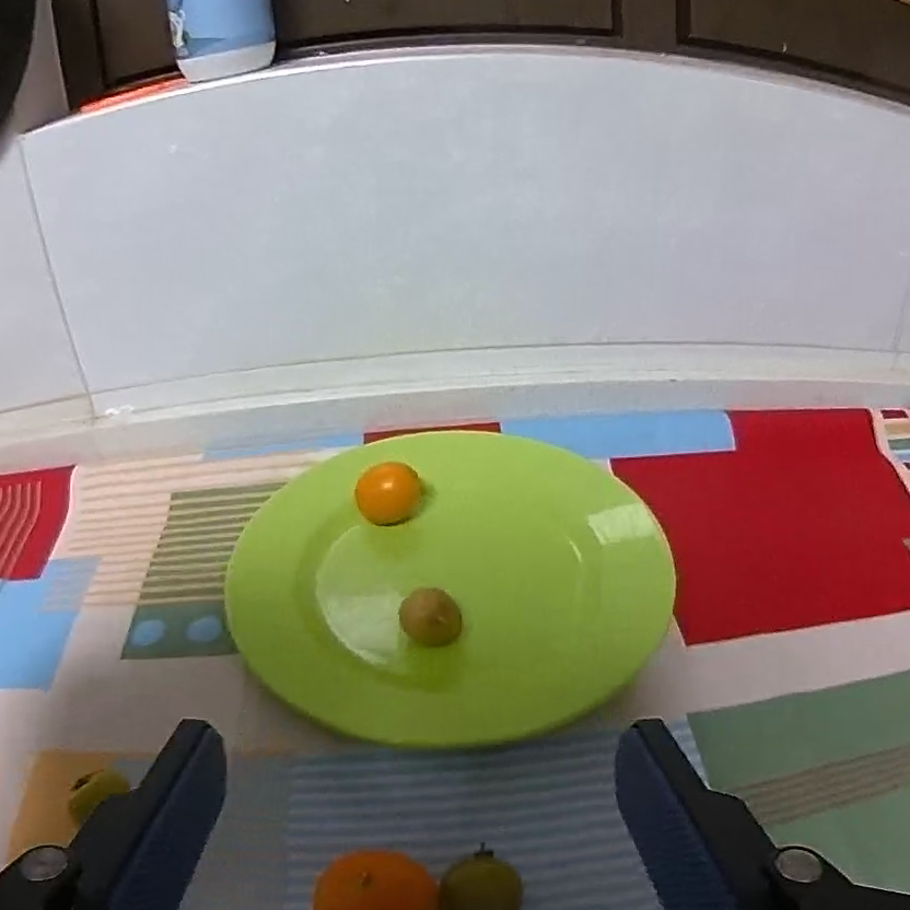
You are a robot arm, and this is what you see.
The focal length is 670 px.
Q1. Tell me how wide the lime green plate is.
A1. about 0.212 meters

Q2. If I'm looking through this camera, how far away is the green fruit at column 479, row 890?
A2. about 0.196 meters

